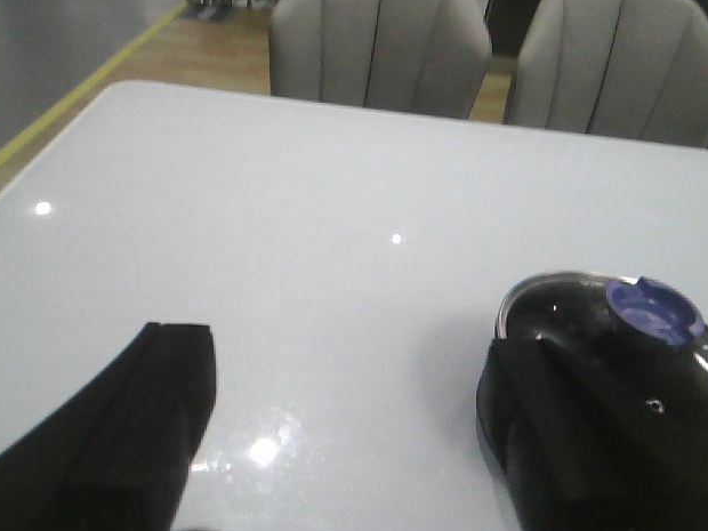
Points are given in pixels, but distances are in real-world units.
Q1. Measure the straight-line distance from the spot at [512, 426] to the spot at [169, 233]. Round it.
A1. 53 centimetres

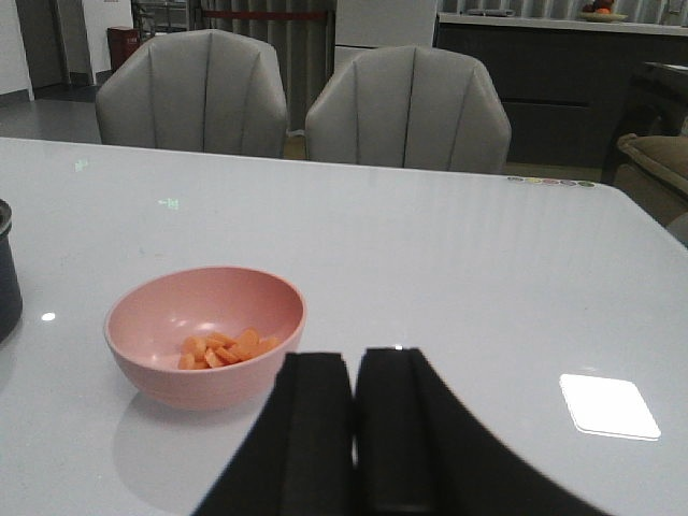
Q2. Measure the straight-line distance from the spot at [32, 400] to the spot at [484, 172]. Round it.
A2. 104 centimetres

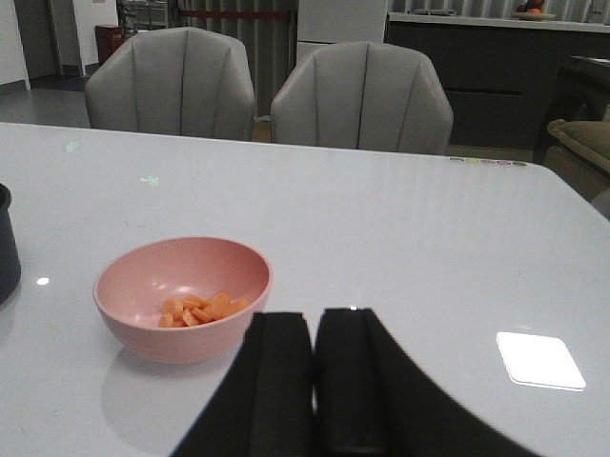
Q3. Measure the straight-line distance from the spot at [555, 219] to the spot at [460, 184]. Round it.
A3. 15 centimetres

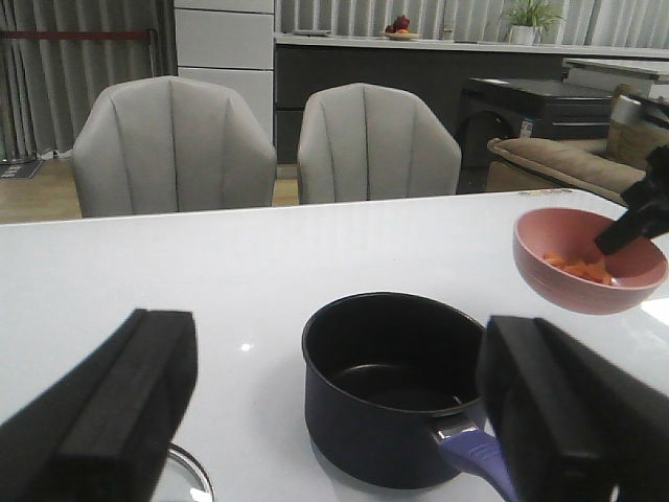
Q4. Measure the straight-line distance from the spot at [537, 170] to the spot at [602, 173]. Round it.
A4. 22 centimetres

